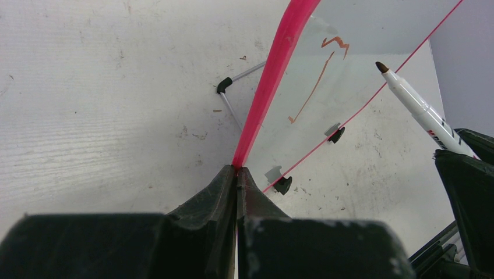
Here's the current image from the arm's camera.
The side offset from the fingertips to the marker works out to 3.9 in right.
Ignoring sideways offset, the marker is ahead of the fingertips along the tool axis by 0.5 in.
